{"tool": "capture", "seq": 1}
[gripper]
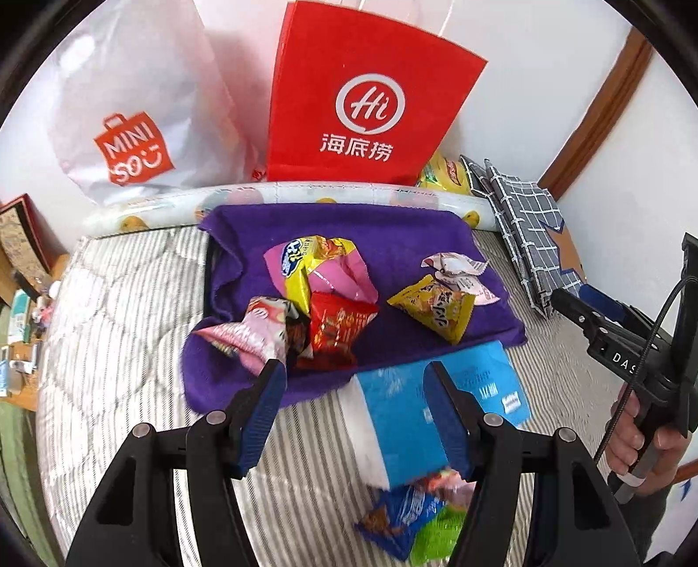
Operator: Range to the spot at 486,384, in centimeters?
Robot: 19.4
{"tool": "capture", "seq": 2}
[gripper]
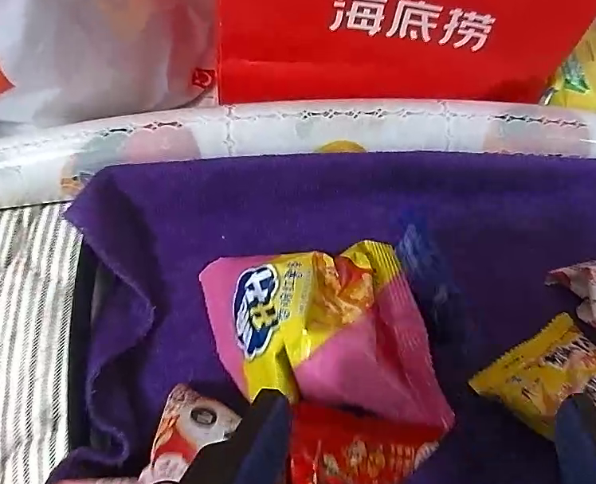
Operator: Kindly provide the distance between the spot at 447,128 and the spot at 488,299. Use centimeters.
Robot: 10.1
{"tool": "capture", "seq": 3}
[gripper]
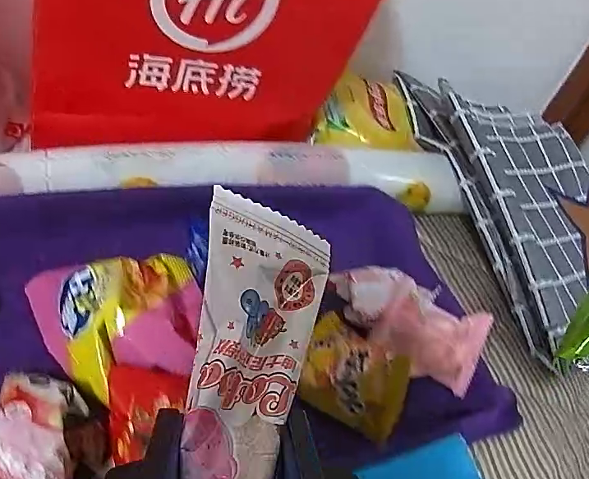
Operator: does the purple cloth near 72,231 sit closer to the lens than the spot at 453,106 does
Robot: yes
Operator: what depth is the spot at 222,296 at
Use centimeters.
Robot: 11.3
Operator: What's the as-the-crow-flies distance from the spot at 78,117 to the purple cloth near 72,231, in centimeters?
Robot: 9.0
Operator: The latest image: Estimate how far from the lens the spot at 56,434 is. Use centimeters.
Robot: 17.1
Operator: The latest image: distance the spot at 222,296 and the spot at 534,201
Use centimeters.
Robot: 48.3
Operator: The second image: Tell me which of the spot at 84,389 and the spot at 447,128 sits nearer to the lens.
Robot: spot at 84,389
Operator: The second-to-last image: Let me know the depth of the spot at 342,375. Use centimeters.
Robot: 16.7
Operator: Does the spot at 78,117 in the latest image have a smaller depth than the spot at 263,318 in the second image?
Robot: no
